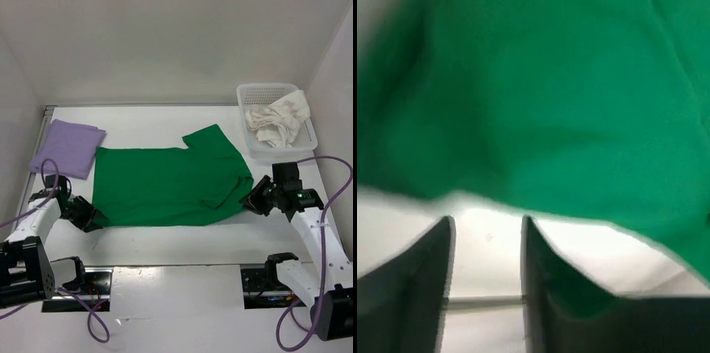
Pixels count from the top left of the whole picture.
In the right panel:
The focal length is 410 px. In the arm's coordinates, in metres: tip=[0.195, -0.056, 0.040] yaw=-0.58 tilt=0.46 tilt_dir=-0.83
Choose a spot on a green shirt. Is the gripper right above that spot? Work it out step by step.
Green shirt: pixel (584, 79)
Going straight down, the gripper lands at: (453, 157)
Gap right in the image ~ 0.058 m
Gap up in the image ~ 0.020 m
Image right, in the arm's axes = (cos(yaw), sin(yaw)) = (cos(-0.58), sin(-0.58)) = (0.836, -0.548)
Image up, in the arm's axes = (-sin(yaw), cos(yaw)) = (0.548, 0.836)
Move = gap right * image right + gap up * image up = 0.058 * (0.836, -0.548) + 0.020 * (0.548, 0.836) = (0.059, -0.015) m
New position = tip + move = (0.195, -0.056) + (0.059, -0.015) = (0.254, -0.071) m
Length of the move = sqrt(0.059**2 + (-0.015)**2) = 0.061 m
Lined up (within 0.02 m)? 0.061 >= 0.02, so no
